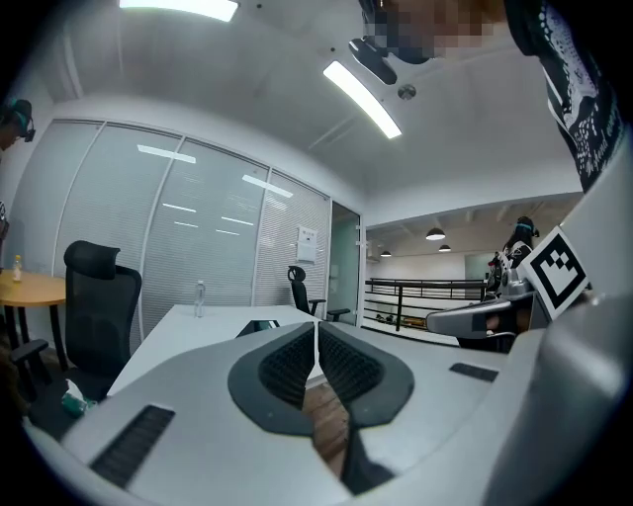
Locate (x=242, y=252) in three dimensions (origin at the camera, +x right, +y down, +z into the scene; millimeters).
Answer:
(-747, 0, 1483)

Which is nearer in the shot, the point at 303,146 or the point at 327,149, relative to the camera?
the point at 303,146

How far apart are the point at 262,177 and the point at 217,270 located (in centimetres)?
120.3

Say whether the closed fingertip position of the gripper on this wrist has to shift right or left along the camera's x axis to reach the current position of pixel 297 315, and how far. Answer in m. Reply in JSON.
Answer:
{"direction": "left", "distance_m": 0.139}

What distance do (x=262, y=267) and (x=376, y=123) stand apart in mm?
2168

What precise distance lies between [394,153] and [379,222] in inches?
63.31

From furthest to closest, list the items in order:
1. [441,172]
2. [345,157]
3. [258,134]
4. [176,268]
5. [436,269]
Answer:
[436,269] > [345,157] > [441,172] > [258,134] > [176,268]

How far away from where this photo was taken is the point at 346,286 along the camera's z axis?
2710mm

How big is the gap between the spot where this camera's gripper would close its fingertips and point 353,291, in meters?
2.83

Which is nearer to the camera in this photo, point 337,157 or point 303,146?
point 303,146

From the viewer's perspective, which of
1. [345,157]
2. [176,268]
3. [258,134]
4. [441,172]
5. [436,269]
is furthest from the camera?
[436,269]

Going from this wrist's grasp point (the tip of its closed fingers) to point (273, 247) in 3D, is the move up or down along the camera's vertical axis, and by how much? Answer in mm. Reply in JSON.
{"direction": "up", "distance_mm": 112}

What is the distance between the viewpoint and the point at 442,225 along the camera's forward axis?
344.6 cm

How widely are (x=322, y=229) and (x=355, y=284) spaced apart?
1.28 m

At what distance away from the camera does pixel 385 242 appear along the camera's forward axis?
477.9cm

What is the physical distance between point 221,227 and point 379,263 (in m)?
4.85

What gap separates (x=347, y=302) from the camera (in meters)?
2.69

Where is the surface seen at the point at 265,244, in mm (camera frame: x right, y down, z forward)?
(-552, -91, 1655)

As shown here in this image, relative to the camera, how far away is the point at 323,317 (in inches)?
83.61

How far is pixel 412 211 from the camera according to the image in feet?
7.63

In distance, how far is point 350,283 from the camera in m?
2.75

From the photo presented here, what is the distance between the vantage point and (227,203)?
140.5 centimetres

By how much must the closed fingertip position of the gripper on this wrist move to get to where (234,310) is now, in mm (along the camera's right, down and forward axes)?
(-624, 402, 933)

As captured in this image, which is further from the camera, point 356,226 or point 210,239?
point 356,226

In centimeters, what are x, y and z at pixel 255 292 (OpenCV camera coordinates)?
(-63.4, 43.1, 153.8)

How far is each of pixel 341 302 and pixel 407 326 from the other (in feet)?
4.86

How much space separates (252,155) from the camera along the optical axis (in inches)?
62.65
